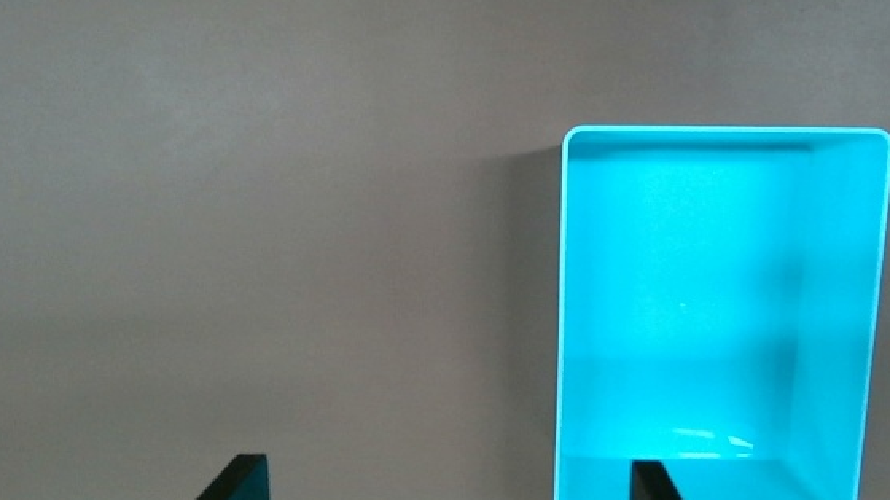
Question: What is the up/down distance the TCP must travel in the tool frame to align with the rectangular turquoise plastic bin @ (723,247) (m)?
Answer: Up: 0.013 meters.

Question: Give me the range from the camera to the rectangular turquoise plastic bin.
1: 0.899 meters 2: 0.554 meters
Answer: 2: 0.554 meters

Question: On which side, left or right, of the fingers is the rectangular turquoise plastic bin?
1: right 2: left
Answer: 1: right

